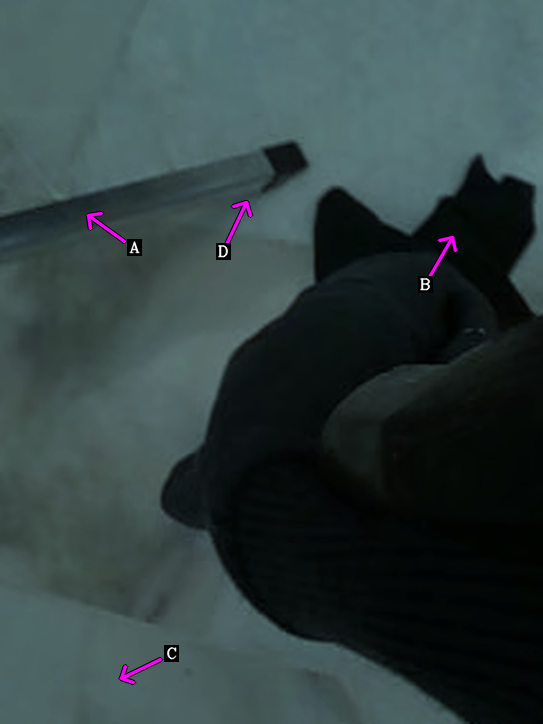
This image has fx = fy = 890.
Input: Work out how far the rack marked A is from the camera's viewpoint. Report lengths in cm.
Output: Around 48.9 cm
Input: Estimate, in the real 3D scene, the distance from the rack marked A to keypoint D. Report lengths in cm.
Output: Around 16.1 cm
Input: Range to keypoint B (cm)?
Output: Around 59.0 cm
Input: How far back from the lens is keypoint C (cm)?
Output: Around 65.7 cm
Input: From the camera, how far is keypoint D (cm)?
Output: Around 62.5 cm
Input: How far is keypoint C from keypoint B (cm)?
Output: Around 40.3 cm
